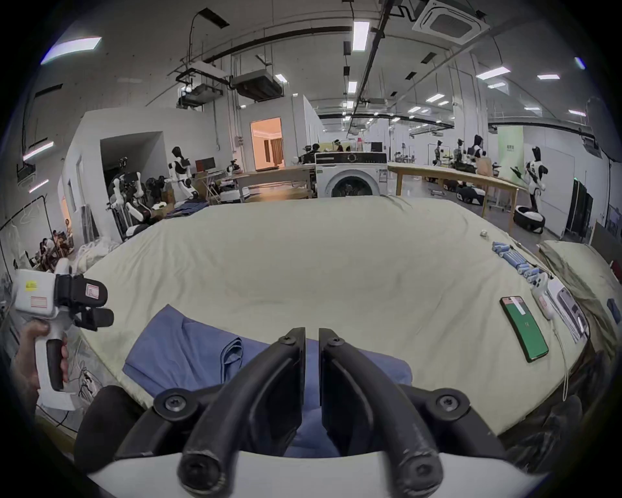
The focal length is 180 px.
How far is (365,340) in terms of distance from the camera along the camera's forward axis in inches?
9.57

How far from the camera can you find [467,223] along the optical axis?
1.967 feet

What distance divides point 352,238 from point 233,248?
36.8 centimetres

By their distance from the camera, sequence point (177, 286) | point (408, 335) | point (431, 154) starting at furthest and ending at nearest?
point (431, 154) → point (177, 286) → point (408, 335)

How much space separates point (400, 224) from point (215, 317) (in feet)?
2.066

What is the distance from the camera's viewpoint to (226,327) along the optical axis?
0.903 ft

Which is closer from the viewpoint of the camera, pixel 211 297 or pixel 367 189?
pixel 211 297

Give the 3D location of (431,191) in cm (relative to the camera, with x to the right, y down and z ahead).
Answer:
(320.6, -155.0, 409.4)

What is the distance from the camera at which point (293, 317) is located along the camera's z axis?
29.6cm

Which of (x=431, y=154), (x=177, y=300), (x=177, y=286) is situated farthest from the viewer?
(x=431, y=154)

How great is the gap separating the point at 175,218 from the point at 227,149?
5.621 metres

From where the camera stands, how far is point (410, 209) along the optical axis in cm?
76.7

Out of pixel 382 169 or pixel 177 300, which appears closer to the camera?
pixel 177 300

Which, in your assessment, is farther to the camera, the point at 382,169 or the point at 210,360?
the point at 382,169

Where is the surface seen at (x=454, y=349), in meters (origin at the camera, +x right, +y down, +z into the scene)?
(0.216, 0.151, 0.195)

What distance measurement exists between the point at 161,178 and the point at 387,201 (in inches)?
190.78

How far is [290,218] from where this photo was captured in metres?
0.762

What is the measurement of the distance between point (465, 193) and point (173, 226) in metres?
4.740

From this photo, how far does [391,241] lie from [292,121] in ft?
21.171

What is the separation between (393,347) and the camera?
225 mm

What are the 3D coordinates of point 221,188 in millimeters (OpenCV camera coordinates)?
(-2029, -1377, 3704)

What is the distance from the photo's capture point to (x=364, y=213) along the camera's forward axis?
0.742m

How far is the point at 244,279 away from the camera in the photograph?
39.8 centimetres
